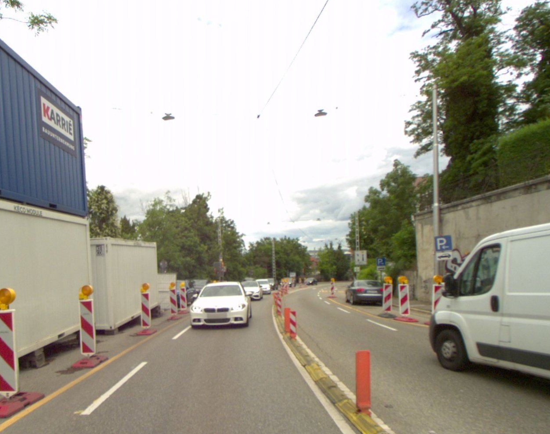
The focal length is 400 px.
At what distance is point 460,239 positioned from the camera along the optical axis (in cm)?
1939

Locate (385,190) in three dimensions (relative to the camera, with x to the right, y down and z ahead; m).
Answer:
(6.52, -1.46, 28.57)

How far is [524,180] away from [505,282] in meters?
13.2

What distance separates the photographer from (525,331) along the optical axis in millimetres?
5553

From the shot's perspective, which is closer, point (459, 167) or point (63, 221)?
point (63, 221)

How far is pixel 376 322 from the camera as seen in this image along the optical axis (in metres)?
14.5

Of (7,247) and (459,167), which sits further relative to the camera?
(459,167)

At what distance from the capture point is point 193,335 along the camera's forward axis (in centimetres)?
1100

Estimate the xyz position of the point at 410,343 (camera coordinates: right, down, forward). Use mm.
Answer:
(3004, 3003, 9971)

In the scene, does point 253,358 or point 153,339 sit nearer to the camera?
point 253,358

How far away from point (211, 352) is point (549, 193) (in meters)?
11.4

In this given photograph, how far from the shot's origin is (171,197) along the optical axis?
33993mm

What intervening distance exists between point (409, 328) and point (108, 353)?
8903mm

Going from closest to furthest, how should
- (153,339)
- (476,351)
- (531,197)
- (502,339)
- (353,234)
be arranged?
(502,339), (476,351), (153,339), (531,197), (353,234)

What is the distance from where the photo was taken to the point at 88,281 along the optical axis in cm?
927

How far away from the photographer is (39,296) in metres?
6.83

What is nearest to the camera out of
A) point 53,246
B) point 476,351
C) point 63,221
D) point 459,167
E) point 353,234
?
point 476,351

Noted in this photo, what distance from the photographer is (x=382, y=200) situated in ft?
91.4

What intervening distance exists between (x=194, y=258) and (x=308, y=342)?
27.9 m

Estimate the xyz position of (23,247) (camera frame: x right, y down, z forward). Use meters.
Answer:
(-4.59, 0.49, 6.48)

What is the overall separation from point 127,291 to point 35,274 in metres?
5.98

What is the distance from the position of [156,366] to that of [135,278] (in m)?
6.95

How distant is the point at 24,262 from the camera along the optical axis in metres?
6.45
